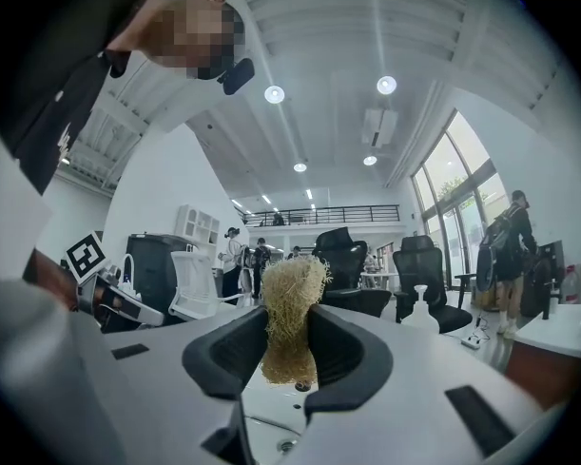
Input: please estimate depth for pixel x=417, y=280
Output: 102.6 cm
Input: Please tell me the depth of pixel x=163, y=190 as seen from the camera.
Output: 198.0 cm
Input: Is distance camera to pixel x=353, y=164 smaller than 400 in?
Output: yes
